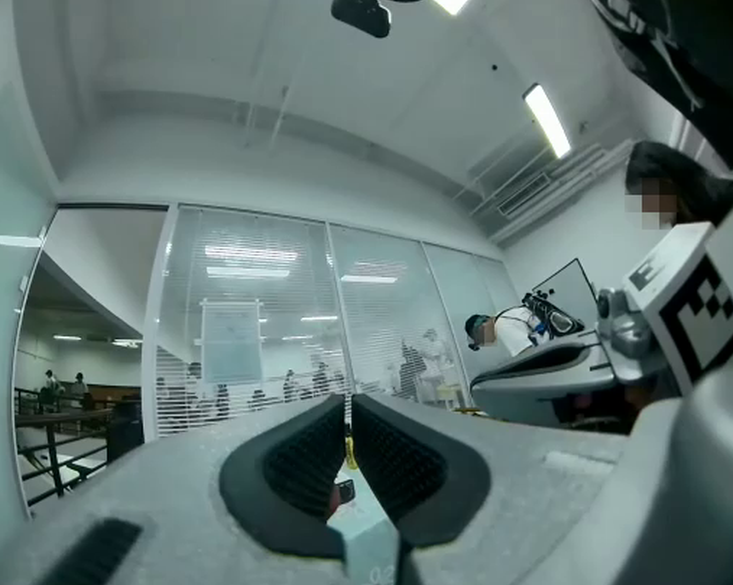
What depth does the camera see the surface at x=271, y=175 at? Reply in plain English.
That's 1.47 m.
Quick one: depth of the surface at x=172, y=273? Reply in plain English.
About 0.93 m.
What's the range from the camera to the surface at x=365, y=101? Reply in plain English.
1.54 m, roughly.
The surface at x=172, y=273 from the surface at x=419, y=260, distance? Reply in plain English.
My estimate is 1.87 m.
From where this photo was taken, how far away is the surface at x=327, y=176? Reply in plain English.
Roughly 1.77 m.
